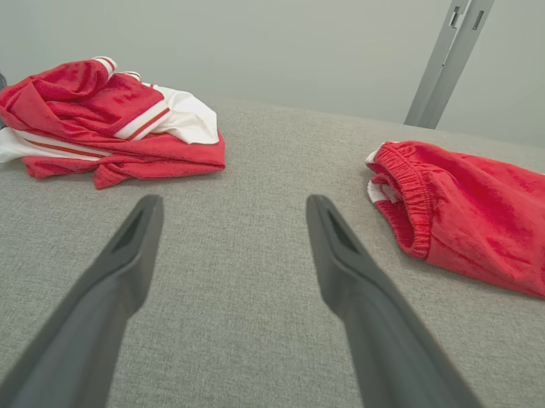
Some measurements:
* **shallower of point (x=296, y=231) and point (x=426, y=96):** point (x=296, y=231)
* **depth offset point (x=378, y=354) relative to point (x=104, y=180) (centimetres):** -22.1
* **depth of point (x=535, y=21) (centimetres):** 72.1
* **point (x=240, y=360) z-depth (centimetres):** 21.0
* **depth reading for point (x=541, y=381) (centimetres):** 23.5
